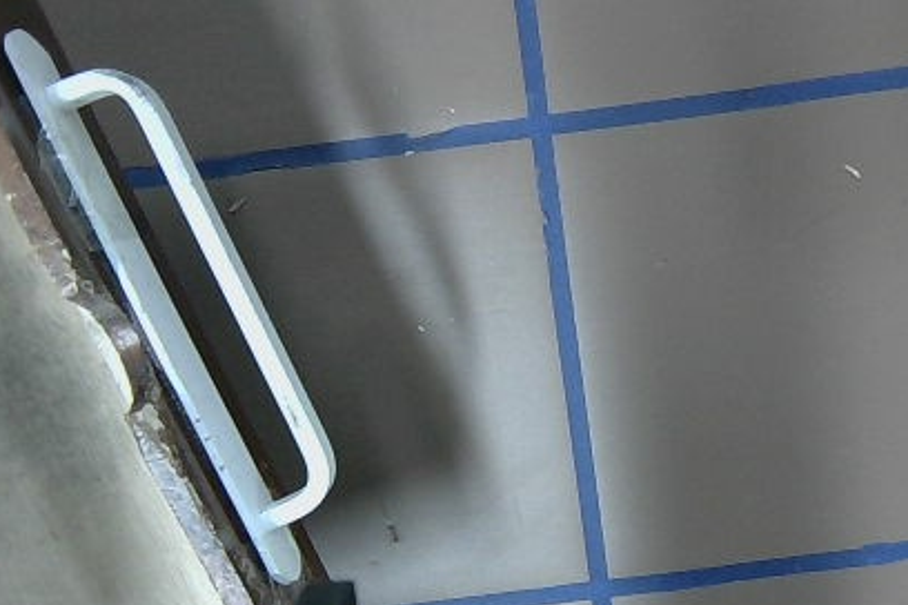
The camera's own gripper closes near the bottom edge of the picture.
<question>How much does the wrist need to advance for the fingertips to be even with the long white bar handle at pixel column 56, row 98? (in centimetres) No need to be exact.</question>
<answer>20 centimetres.</answer>
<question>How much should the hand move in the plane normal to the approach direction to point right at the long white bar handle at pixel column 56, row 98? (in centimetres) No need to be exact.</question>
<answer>The in-plane displacement from the gripper axis to the long white bar handle at pixel column 56, row 98 amounts to 19 centimetres to the left and 8 centimetres up.</answer>
